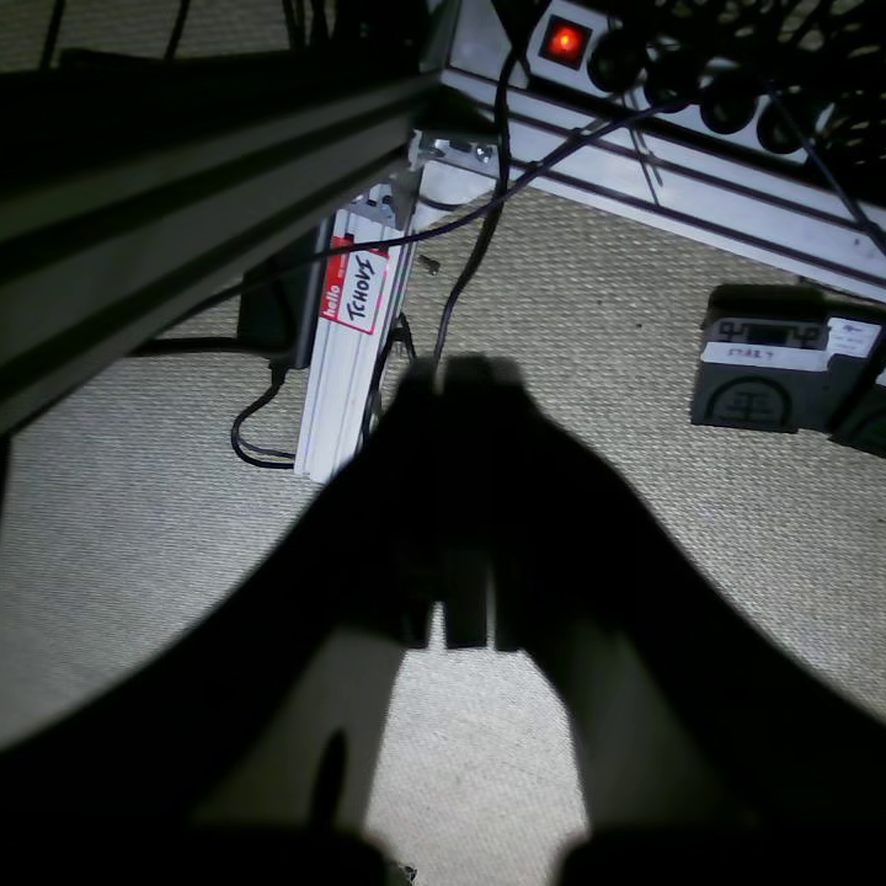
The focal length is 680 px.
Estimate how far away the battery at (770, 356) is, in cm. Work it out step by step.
Physical size ≈ 13.1 cm
Edge pixels: (702, 350), (865, 366)
Size in pixels = √((865 - 702)² + (366 - 350)²) = 164 px
Distance = focal length · physical size / size in pixels = 680 · 13.1 / 164 = 54.3 cm
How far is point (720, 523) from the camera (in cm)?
75.7
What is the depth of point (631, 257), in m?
0.626
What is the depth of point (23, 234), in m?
0.161
